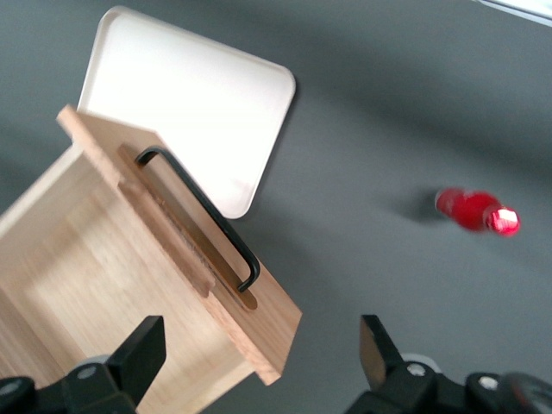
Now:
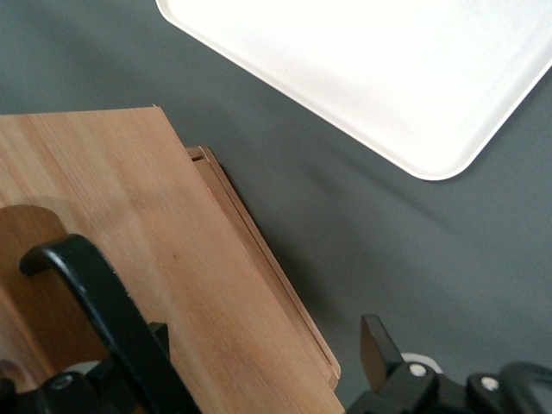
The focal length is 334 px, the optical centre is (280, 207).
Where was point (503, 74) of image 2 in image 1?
[252, 167]
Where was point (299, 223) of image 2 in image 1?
hidden
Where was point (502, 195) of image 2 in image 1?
[266, 221]
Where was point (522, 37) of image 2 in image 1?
[254, 152]
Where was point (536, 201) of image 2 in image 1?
[280, 221]
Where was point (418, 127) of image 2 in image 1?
[223, 194]
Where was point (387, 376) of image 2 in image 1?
on the gripper
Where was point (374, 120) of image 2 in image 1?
hidden
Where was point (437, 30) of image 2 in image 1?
[222, 150]
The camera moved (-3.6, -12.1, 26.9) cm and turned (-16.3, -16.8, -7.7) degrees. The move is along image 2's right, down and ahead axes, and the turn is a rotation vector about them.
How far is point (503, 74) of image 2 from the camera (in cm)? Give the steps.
Same point in image 1: (252, 167)
Lens distortion: small
With the camera's turn undone = (252, 167) rotated by (16.3, 16.8, 7.7) degrees = (366, 65)
Disparity in x = 366 − 503 = -137 px
Pixels from centre = 366 − 280 = 86 px
Depth = (focal length × move right − pixels from centre × move ahead) / disparity = (334 × (-3.6) − 86 × 26.9) / (-137) = (-1202.4 − 2313.4) / (-137) = -3515.8 / (-137) = 25.7 cm
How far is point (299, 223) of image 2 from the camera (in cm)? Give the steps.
Same point in image 1: hidden, so can't triangulate
Estimated depth ≈ 38.9 cm
